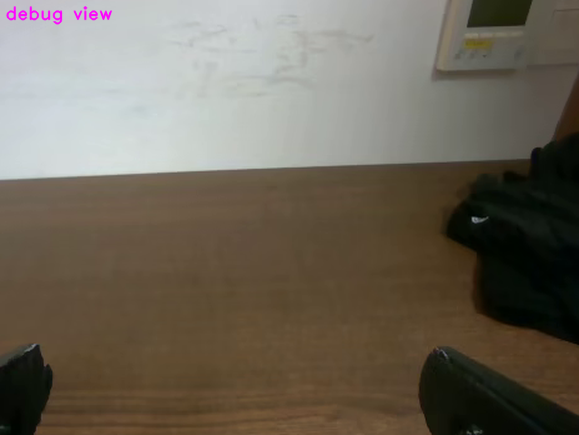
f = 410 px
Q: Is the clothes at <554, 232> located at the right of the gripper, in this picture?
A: Yes
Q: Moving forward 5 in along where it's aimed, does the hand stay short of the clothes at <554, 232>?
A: Yes
